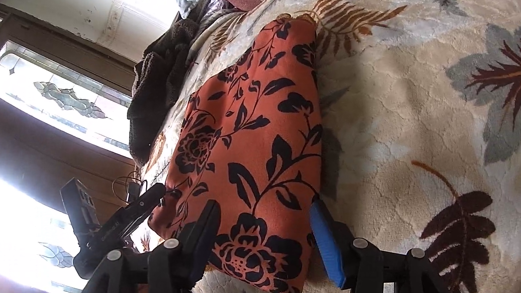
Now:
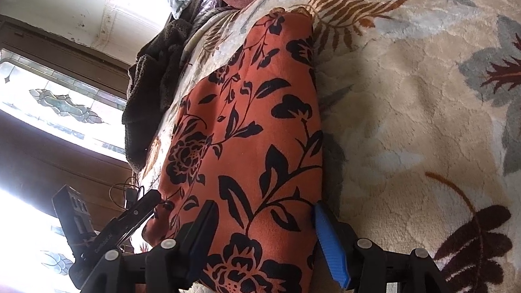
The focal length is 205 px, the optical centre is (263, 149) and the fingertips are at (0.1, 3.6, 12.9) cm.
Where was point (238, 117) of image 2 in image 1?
[246, 112]
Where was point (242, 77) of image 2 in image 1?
[250, 76]
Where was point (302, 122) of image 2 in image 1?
[305, 116]
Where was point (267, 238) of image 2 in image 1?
[272, 216]
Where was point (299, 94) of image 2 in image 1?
[302, 92]
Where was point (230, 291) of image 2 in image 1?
[236, 267]
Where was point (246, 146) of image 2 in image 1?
[254, 137]
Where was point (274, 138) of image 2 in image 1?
[280, 129]
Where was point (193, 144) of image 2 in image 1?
[202, 137]
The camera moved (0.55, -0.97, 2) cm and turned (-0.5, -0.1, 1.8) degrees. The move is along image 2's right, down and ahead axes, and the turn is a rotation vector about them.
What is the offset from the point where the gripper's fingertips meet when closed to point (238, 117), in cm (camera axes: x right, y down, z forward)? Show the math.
Same point in image 1: (246, 112)
Lens distortion: small
With the camera's turn undone = (246, 112) rotated by (0.5, 0.1, -1.8) degrees = (245, 111)
Parallax in x = 245 - 238 = 7 px, too small to triangulate
Depth ≈ 18.7 cm
Right of the camera = (x - centre x) × depth / focal length = (238 - 263) × 18.7 / 205 = -2.3 cm
Down from the camera = (y - centre y) × depth / focal length = (117 - 149) × 18.7 / 205 = -2.9 cm
Offset = (right, down, depth) - fingertips = (-2.3, -2.9, 18.7) - (0.1, 3.6, 12.9) = (-2.4, -6.5, 5.8) cm
Between the fingers? no
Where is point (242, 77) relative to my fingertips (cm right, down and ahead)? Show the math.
Same point in image 1: (250, 76)
Lens distortion: small
With the camera's turn undone = (250, 76) rotated by (0.5, 0.1, -1.8) degrees = (248, 74)
Parallax in x = 248 - 242 = 6 px, too small to triangulate
Depth ≈ 21.1 cm
Right of the camera ≈ -2.2 cm
Down from the camera ≈ -7.7 cm
Offset = (right, down, depth) - fingertips = (-2.2, -7.7, 21.1) - (0.1, 3.6, 12.9) = (-2.3, -11.3, 8.2) cm
Between the fingers? no
